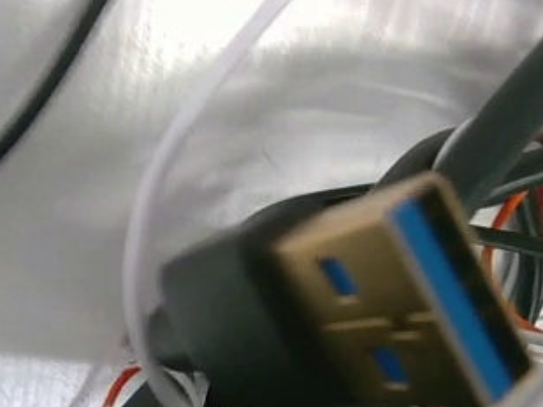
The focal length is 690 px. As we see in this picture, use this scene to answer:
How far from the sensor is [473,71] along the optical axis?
0.145 metres

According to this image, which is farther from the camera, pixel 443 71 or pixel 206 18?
pixel 443 71

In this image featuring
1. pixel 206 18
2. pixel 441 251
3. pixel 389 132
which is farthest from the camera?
pixel 389 132

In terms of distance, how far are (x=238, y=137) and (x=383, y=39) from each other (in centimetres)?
3.3

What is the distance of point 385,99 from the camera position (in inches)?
5.49

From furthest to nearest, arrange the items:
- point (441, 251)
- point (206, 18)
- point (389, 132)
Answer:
point (389, 132)
point (206, 18)
point (441, 251)

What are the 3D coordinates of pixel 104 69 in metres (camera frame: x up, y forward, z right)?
(0.022, 0.115, -0.028)

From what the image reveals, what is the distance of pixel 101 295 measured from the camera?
0.426ft

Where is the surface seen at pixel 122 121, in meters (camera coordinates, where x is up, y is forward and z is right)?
(0.014, 0.120, -0.026)

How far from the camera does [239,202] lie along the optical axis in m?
0.134

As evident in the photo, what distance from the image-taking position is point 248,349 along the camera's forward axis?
0.070 meters

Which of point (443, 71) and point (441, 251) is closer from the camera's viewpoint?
point (441, 251)

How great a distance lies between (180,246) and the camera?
13.3 centimetres

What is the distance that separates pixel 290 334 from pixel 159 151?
2.50 inches

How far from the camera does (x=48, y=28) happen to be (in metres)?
0.110

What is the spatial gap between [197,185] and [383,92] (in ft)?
0.133

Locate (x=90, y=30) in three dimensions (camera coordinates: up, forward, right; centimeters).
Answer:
(2.7, 11.2, -2.9)

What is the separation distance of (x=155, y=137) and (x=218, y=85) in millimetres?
14

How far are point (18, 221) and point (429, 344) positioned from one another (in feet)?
0.273

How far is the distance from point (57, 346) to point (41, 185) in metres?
0.033

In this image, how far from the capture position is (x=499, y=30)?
0.475 feet

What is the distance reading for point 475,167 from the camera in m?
0.083
